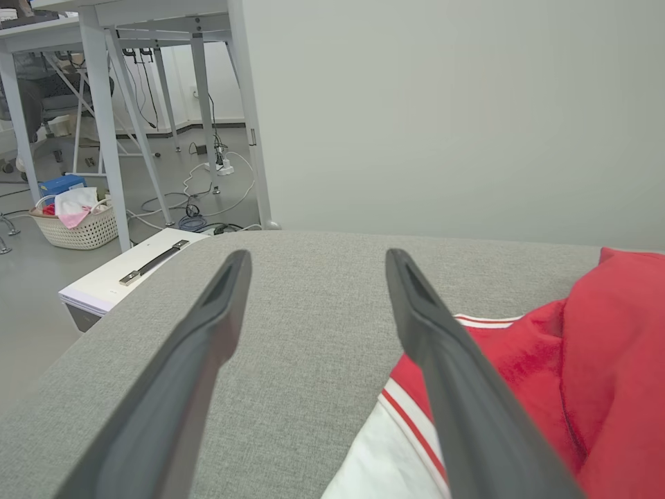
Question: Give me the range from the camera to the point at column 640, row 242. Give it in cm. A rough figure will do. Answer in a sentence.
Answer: In this image, the depth of the point at column 640, row 242 is roughly 64 centimetres.

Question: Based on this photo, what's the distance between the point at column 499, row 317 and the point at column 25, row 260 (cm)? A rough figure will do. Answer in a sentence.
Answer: The point at column 499, row 317 and the point at column 25, row 260 sit about 154 centimetres from each other.

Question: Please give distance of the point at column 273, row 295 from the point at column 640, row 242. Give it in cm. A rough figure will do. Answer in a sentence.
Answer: From the point at column 273, row 295 to the point at column 640, row 242 it is 69 centimetres.

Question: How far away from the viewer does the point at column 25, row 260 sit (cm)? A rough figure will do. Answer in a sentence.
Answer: The camera is separated from the point at column 25, row 260 by 114 centimetres.

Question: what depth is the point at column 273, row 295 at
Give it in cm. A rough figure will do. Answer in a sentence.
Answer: The camera's distance to the point at column 273, row 295 comes out to 35 centimetres.

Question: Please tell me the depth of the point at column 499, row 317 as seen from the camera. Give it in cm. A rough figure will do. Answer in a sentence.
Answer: From where the picture was taken, the point at column 499, row 317 is about 31 centimetres away.

